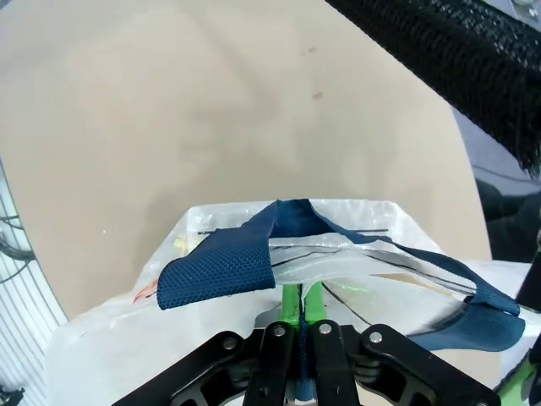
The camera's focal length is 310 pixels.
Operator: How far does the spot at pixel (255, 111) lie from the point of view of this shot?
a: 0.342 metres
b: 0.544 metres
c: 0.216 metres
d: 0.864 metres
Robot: a
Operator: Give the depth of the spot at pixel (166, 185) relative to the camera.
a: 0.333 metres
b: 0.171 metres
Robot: a
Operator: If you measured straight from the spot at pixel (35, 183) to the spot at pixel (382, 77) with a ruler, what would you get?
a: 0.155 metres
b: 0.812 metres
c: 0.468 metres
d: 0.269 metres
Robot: c
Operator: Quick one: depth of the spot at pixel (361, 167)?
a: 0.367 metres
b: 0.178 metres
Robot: a
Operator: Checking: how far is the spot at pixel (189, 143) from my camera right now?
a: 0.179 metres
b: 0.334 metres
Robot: b
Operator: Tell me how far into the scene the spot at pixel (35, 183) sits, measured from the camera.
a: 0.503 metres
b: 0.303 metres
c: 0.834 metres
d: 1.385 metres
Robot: b
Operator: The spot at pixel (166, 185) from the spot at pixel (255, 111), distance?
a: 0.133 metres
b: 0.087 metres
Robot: a
